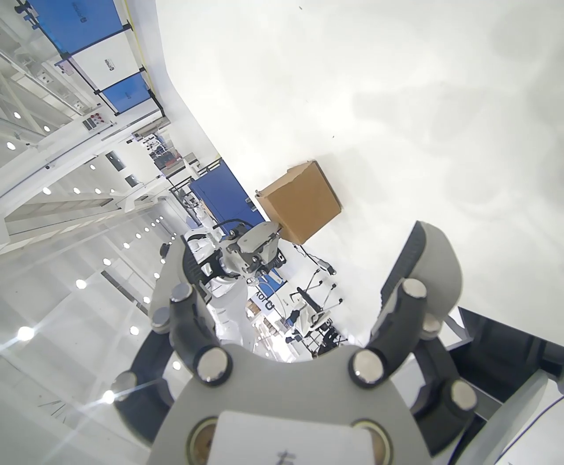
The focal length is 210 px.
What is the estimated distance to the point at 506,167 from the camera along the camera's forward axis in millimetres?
124

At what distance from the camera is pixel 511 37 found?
87mm

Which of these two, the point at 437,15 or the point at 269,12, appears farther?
the point at 269,12

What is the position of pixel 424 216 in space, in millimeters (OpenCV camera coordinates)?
(125, -7, 199)

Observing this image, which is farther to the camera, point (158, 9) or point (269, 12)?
point (158, 9)

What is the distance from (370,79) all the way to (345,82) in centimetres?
2.5

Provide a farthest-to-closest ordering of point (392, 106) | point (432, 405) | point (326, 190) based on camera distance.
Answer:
point (326, 190) → point (392, 106) → point (432, 405)

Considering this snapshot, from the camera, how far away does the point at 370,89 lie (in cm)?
16.2

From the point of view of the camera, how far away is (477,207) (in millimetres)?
154

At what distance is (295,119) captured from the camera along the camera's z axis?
26.0 centimetres

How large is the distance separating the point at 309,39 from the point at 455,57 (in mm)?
118

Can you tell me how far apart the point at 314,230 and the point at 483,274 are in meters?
0.178

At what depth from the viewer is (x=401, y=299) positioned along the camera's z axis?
0.074 meters

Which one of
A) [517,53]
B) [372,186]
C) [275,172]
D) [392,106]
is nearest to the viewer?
[517,53]

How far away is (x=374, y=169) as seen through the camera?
8.27 inches

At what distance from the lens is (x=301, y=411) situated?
0.050m

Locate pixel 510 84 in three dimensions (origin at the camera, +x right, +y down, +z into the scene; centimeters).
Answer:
(11.0, -7.1, 9.9)

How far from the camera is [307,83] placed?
0.208 m

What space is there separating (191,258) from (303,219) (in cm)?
19.6

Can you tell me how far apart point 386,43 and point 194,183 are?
1.327 metres

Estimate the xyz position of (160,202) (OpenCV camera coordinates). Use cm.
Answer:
(-359.7, -62.6, 574.8)

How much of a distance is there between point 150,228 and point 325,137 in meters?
6.828

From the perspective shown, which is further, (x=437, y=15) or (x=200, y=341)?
(x=437, y=15)
